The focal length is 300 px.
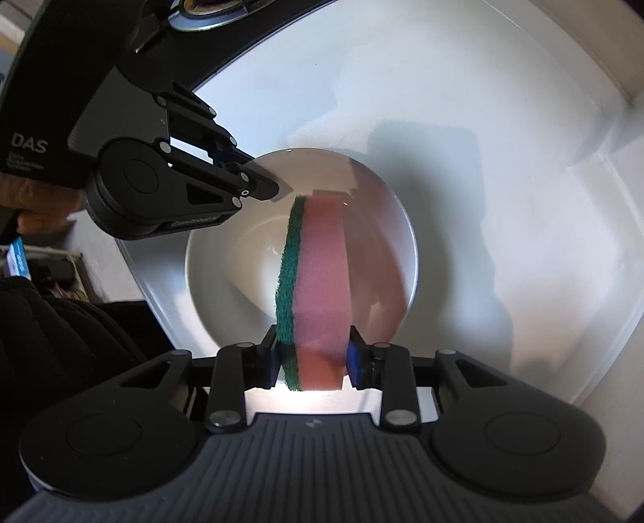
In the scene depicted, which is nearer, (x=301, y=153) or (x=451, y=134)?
(x=301, y=153)

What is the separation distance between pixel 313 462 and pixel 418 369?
0.053 m

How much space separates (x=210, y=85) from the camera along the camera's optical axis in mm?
285

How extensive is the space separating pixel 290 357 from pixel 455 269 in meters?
0.181

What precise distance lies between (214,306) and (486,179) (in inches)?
10.13

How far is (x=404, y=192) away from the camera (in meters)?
0.249

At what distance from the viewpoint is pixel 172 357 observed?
80 millimetres

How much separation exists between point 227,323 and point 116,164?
0.469 ft

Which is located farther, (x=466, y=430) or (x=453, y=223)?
(x=453, y=223)

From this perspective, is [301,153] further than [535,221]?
No

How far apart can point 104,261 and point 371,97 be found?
4.594 ft

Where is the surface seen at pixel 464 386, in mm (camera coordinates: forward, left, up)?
(65, -38, -33)

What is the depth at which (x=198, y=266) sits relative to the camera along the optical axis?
0.707ft

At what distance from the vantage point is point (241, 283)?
0.224 m

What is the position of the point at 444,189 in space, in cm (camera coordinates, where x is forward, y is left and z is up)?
(24.4, -11.4, 6.2)

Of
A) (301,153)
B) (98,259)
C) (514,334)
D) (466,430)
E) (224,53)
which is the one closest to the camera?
(466,430)

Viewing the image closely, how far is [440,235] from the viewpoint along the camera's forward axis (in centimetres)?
24.2

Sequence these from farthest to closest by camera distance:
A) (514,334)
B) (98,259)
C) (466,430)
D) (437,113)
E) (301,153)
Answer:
(98,259), (437,113), (514,334), (301,153), (466,430)

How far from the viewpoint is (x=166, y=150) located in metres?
0.126

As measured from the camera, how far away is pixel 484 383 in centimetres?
6.8

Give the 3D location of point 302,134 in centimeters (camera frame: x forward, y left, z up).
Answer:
(26.6, 1.3, 11.8)

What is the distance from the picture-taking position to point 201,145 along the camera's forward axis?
184mm

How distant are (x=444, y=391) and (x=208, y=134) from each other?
192mm
